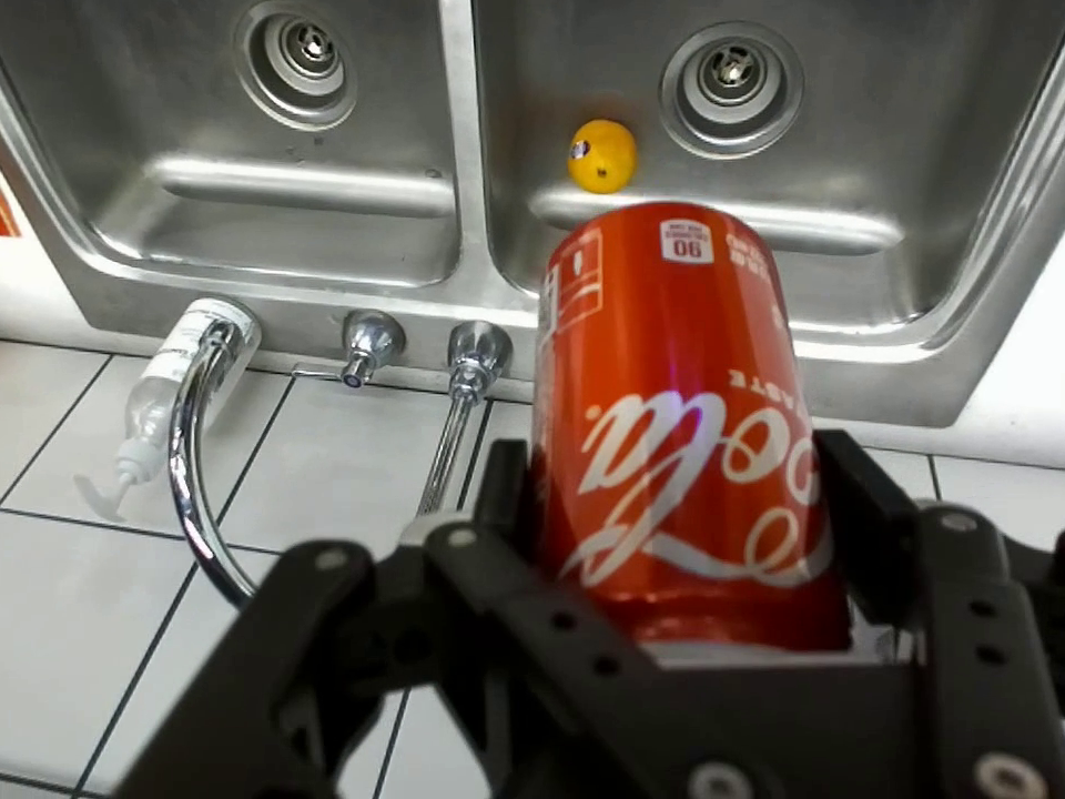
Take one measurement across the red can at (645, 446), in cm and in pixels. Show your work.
Real size ~ 5.2 cm
Endpoints: (533, 469), (808, 413)
Size in the image = sqrt((808 - 533)**2 + (469 - 413)**2) = 281 px
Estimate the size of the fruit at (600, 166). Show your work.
Real size ~ 6.1 cm
Endpoints: (594, 192), (612, 121)
Size in the image = sqrt((612 - 594)**2 + (192 - 121)**2) = 73 px
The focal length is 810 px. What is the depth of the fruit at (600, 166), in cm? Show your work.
Depth = focal length * real size / size in the image = 810 * 6.1 / 73 = 67.7 cm
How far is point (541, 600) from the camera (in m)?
0.099
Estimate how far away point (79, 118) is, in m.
0.714
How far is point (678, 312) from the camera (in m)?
0.151
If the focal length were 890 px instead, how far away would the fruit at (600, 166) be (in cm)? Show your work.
Depth = focal length * real size / size in the image = 890 * 6.1 / 73 = 74.4 cm
